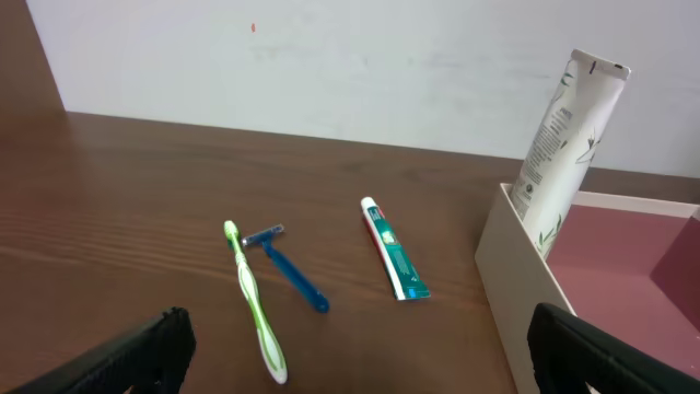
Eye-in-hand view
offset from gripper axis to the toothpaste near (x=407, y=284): Right: 0.050 meters; down: 0.141 meters
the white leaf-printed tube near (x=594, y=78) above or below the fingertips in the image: Above
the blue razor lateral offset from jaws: Left: 0.095 meters
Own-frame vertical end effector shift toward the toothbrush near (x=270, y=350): Down
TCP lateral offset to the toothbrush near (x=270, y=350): Left: 0.058 meters
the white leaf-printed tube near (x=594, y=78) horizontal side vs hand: Right
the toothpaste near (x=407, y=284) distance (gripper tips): 0.238 meters
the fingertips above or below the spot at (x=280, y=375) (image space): Above
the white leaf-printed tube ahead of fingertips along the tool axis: 0.182 meters
